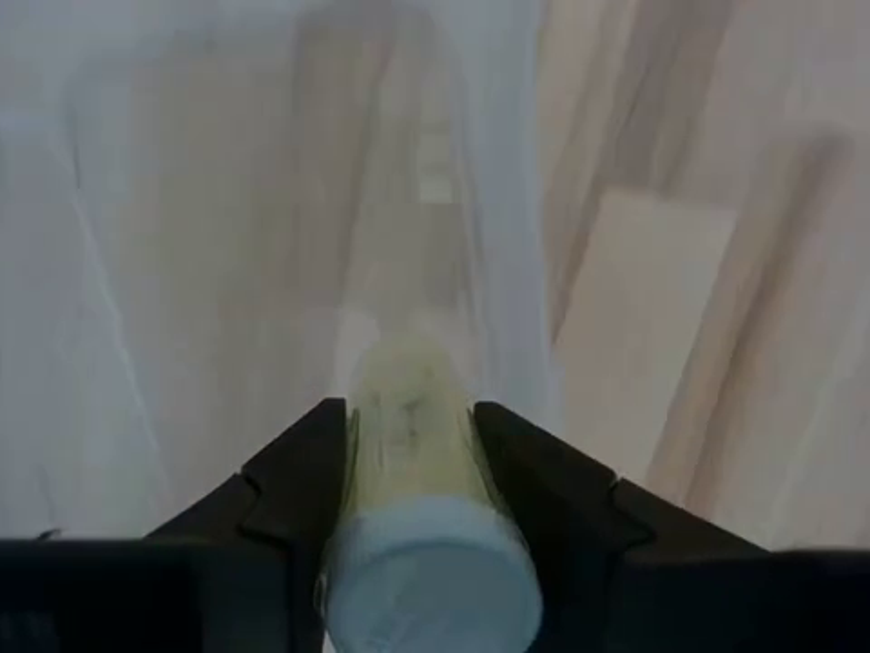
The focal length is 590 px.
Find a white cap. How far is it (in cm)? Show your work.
Location: (432, 588)
Endpoints: (328, 575), (533, 575)
Apparent size = 533 - 328 = 205 px
True size: about 2.3 cm
Depth = focal length * true size / apparent size = 590 * 2.3 / 205 = 6.6 cm
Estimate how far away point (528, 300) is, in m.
0.174
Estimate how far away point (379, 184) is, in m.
0.165
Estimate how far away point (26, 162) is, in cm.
16.6
